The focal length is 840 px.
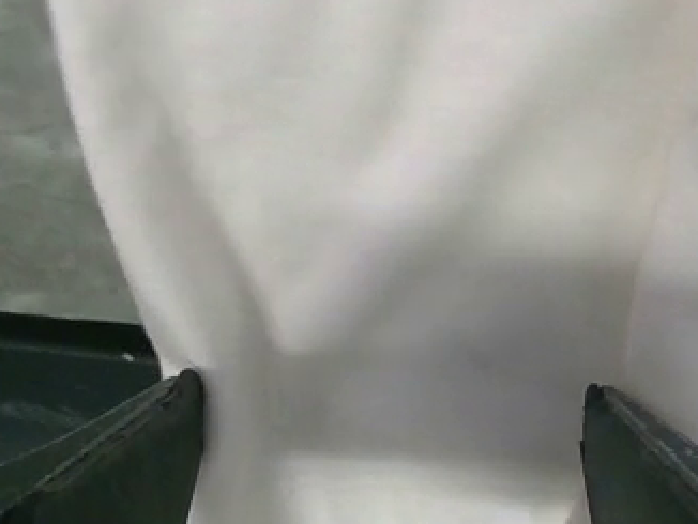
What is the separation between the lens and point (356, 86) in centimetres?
14.1

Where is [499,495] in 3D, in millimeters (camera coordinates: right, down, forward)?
(30, 47, 164)

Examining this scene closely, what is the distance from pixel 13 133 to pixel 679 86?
122 mm

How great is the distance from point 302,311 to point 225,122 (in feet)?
0.120

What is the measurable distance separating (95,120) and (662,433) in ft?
0.351

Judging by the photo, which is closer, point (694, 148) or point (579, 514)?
point (694, 148)

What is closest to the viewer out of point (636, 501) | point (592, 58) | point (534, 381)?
point (636, 501)

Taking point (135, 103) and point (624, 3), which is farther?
point (135, 103)

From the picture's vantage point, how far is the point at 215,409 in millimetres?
165

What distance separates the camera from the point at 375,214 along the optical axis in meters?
0.147

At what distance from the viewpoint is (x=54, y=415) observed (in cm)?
19.2

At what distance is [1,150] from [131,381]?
5.3 cm

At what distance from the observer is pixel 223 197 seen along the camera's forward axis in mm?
154

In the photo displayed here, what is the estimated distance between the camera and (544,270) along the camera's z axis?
0.474ft

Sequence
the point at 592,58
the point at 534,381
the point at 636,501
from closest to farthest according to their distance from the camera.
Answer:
the point at 636,501 < the point at 592,58 < the point at 534,381

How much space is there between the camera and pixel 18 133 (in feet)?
0.545

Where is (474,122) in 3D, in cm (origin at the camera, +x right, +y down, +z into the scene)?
(2.1, -2.3, 13.8)

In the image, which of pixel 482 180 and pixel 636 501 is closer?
pixel 636 501

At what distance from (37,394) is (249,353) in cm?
5.9

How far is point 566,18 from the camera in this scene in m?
0.129

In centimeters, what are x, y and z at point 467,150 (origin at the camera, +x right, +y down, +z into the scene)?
(2.0, -1.8, 14.0)

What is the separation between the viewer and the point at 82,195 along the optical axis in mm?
168
